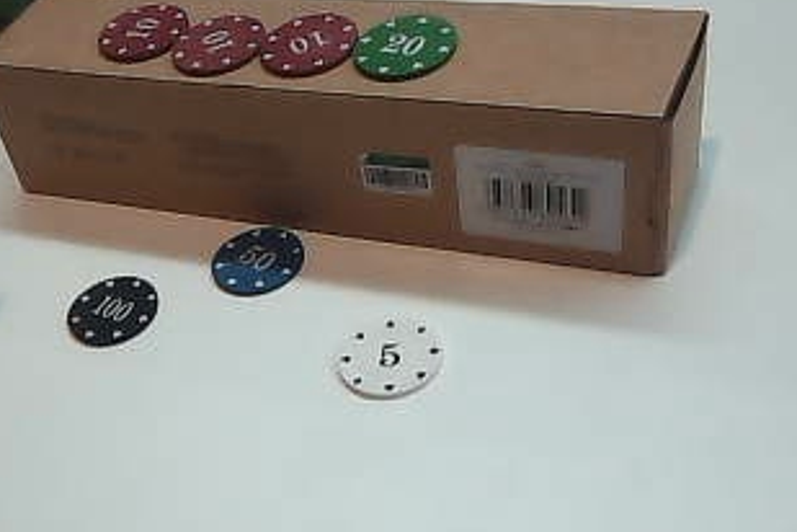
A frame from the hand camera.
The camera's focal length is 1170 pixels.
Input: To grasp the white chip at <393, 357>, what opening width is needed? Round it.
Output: About 4 cm.
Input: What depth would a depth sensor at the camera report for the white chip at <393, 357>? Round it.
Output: About 43 cm.
